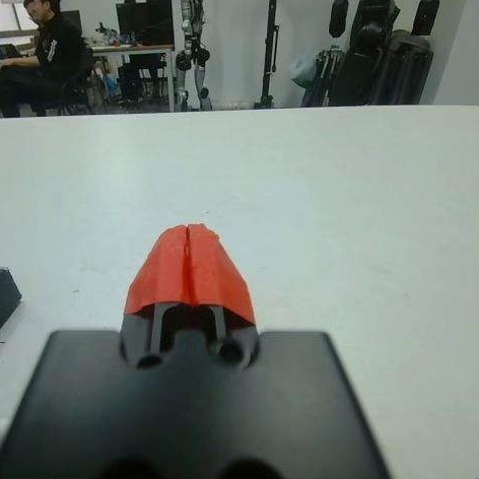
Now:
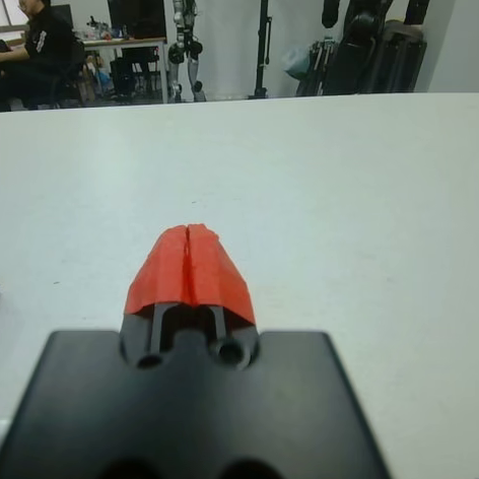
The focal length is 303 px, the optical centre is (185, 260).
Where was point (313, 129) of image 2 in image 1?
[322, 140]
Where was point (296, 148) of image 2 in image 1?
[307, 159]
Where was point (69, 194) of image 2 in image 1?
[84, 202]
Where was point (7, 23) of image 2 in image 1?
[17, 28]
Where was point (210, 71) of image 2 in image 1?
[217, 78]
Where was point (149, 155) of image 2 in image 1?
[161, 164]
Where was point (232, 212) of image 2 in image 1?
[246, 223]
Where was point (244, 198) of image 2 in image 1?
[256, 209]
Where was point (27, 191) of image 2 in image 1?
[43, 198]
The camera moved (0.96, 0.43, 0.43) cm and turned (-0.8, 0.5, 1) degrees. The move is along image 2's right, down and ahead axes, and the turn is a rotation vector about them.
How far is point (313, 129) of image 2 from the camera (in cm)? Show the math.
In image 1: (322, 140)
Lens distortion: small
Without the rotation = (322, 140) rotated by (0.8, -0.5, -1) degrees = (317, 133)
Shift in x = 317 - 313 = 4 px, too small to triangulate
Depth by eye: about 46.0 cm
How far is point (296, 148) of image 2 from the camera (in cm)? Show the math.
In image 1: (307, 159)
Lens distortion: small
Without the rotation = (307, 159) rotated by (0.8, -0.5, -1) degrees = (303, 153)
Shift in x = 303 - 296 = 7 px, too small to triangulate
Depth by eye: about 39.1 cm
